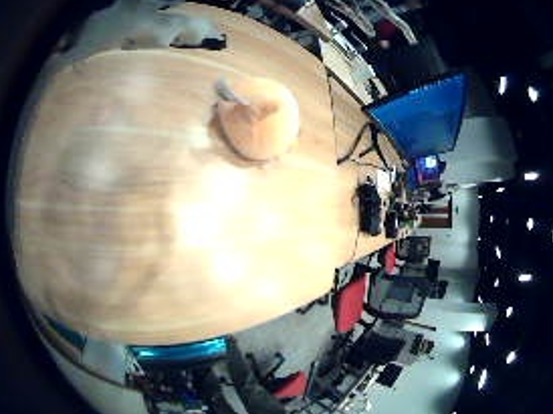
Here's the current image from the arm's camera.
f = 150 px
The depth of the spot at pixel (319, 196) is 343 mm.
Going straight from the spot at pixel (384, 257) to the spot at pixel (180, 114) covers 2088 mm.
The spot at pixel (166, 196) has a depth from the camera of 174 mm.
